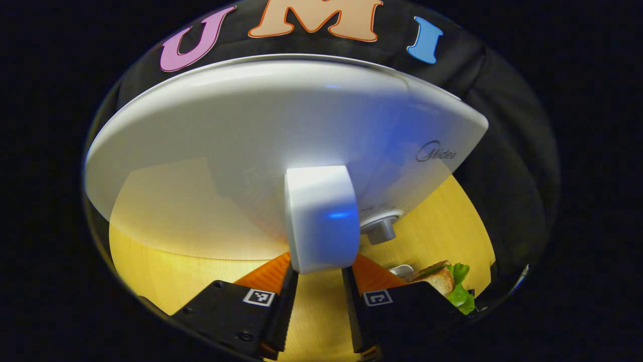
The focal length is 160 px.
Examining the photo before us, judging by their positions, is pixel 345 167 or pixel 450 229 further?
pixel 450 229

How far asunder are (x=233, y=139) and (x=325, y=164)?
3.6cm

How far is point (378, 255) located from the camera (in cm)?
23.9

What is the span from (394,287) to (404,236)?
0.243 meters

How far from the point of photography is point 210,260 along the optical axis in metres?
0.180

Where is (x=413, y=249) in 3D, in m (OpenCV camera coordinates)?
(0.178, 0.143, 0.250)

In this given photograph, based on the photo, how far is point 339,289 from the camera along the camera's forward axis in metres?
0.188

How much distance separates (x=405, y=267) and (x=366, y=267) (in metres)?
0.160

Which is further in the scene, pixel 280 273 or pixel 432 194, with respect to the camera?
pixel 432 194

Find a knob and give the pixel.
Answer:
(380, 229)

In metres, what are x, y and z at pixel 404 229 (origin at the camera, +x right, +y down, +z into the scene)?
(0.162, 0.101, 0.275)

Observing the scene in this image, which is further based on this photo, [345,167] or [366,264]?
[366,264]

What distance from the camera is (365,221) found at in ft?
0.388

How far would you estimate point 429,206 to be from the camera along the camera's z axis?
0.315 m

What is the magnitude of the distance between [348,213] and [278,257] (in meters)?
0.089

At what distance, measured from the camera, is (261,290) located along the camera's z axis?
0.204ft

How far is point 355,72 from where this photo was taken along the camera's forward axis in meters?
0.039

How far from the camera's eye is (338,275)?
20.4 cm

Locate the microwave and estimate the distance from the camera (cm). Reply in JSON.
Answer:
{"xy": [251, 146], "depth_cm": 5.1}
